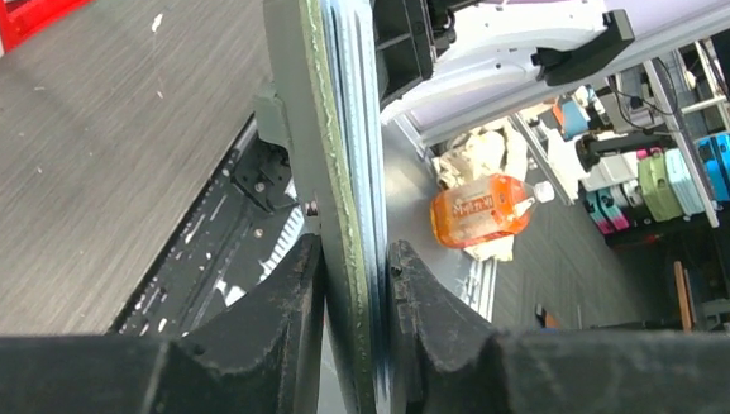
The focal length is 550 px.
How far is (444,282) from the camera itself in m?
0.936

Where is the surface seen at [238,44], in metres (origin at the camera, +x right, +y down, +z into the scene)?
(-0.164, -0.210, 0.695)

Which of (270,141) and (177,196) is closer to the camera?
(177,196)

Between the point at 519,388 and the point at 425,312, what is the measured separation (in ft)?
0.190

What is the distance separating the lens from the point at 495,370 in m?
0.034

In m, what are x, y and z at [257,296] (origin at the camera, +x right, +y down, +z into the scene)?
(-0.019, 0.016, 0.098)

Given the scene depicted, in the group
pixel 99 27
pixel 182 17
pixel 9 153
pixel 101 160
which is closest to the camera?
pixel 9 153

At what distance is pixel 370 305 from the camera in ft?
0.361

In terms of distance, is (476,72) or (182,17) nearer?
(476,72)

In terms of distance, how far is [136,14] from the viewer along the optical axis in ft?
1.893

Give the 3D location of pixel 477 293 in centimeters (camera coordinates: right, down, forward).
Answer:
(20.7, 15.7, 102.0)

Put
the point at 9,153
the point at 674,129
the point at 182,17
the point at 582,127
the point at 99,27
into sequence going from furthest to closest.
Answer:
the point at 582,127
the point at 674,129
the point at 182,17
the point at 99,27
the point at 9,153

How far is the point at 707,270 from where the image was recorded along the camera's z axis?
4.879 m

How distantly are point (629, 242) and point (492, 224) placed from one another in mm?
4747

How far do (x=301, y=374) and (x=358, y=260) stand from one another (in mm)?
35

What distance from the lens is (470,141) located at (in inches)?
39.13

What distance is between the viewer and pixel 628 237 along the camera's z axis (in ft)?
16.585

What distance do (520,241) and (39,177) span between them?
11.553 feet

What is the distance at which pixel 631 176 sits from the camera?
470.5 centimetres

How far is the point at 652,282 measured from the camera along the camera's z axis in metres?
5.707

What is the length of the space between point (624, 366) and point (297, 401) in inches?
1.86

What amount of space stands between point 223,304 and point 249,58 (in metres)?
0.325

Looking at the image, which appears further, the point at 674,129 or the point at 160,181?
the point at 674,129
